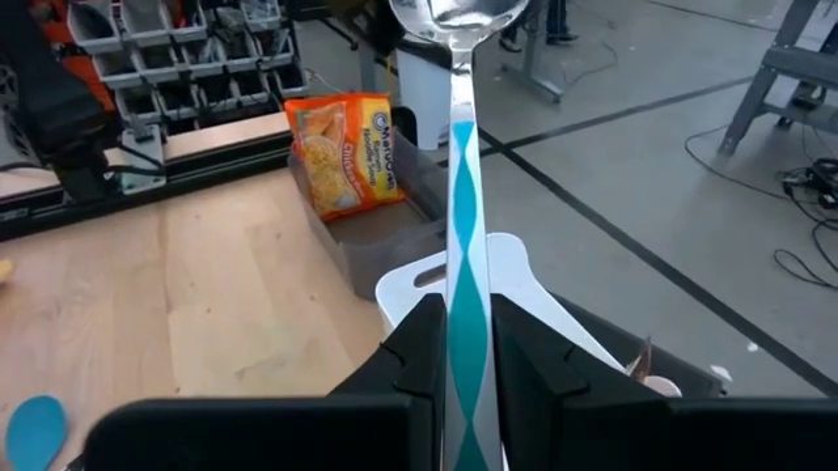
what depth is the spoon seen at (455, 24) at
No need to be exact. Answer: About 20 cm
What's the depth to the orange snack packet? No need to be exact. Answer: About 46 cm
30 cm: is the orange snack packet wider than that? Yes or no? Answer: No
